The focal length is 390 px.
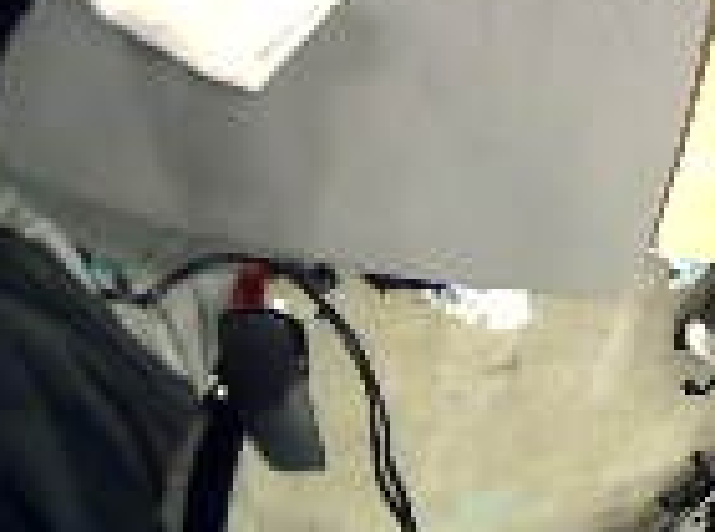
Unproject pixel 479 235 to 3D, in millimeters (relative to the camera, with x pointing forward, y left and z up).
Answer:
(303, -94, 22)

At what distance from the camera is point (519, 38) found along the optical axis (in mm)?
237

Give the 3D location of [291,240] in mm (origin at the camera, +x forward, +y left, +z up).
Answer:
(305, 49, 17)

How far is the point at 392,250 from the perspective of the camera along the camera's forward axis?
308 mm

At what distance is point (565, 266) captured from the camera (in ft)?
1.03

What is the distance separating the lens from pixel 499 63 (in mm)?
246

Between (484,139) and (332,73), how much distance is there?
0.12m

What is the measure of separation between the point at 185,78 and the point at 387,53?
0.481 feet

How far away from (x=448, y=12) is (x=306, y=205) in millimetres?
174

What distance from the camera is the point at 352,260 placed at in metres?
0.31

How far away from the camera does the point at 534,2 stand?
0.22 meters

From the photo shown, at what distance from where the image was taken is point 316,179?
11.36 inches

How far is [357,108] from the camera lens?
10.50 inches

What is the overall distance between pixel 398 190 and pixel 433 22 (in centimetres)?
12.5

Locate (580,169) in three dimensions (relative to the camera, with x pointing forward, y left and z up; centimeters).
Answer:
(27.6, -17.8, 7.4)

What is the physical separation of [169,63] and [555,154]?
11.80 inches

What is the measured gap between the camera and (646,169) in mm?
271

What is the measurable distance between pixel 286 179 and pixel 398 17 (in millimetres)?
140
